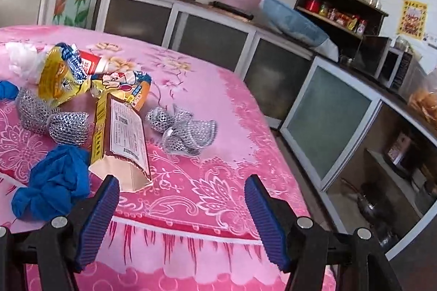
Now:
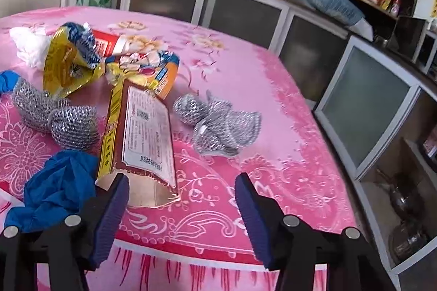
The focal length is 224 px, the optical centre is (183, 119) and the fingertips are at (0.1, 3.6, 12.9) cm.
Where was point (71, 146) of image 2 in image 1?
[66, 143]
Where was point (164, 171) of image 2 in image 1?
[141, 161]
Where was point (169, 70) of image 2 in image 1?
[143, 87]
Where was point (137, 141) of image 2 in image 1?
[120, 138]
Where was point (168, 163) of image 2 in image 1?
[144, 157]
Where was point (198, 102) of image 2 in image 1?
[166, 113]
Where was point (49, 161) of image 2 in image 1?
[50, 152]
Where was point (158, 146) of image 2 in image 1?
[136, 143]
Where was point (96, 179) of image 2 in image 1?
[90, 165]
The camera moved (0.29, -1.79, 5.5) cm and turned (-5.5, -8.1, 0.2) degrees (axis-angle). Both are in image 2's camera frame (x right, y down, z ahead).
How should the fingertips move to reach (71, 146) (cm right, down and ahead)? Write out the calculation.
In image 1: (66, 143)
Lens distortion: too large to triangulate
Estimated depth ≈ 16.3 cm
Right of the camera ≈ -9.0 cm
Down from the camera ≈ 2.2 cm
From the fingertips = (right, down, depth) - fingertips = (-9.0, 2.2, 16.3) - (0.1, 3.6, 12.9) = (-9.1, -1.4, 3.4) cm
Between the fingers? no
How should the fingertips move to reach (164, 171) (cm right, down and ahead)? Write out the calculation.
In image 1: (141, 161)
Lens distortion: small
With the camera's turn undone = (141, 161) rotated by (5.5, 8.1, -0.2) degrees = (174, 139)
Disparity in y = 139 - 171 = -32 px
Pixels from centre = 139 - 119 = 20 px
Depth = (focal length × move down - pixels from centre × move ahead) / disparity = (224 × (-1.79) - 20 × 5.5) / (-32) = (-400.96 - 110) / (-32) = -510.96 / (-32) = 16.0 cm
Right of the camera = (x - centre x) × depth / focal length = (164 - 183) × 16.0 / 224 = -1.4 cm
Down from the camera = (y - centre y) × depth / focal length = (171 - 119) × 16.0 / 224 = 3.7 cm
From the fingertips = (right, down, depth) - fingertips = (-1.4, 3.7, 16.0) - (0.1, 3.6, 12.9) = (-1.5, 0.1, 3.1) cm
Between the fingers? no
